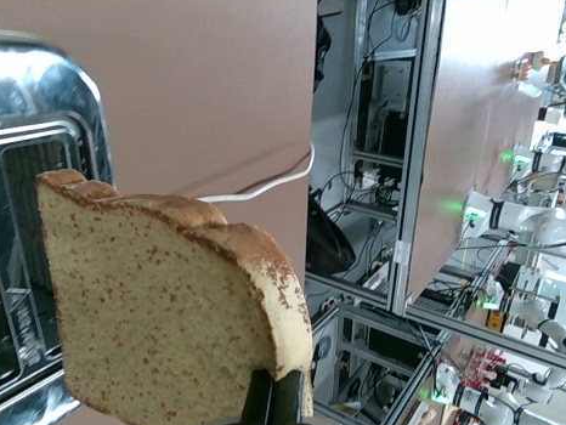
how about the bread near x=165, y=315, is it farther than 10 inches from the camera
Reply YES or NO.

NO

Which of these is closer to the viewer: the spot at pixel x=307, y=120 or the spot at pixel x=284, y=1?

The spot at pixel x=284, y=1

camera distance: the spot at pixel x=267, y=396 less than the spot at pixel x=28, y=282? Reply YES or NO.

YES

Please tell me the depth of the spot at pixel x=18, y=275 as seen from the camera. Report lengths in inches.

~11.0 inches

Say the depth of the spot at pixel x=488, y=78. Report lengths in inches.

~69.5 inches

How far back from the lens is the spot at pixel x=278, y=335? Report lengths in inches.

~5.8 inches

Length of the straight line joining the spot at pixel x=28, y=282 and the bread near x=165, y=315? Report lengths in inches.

~6.1 inches

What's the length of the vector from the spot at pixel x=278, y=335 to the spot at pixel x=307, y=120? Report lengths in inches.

~27.1 inches

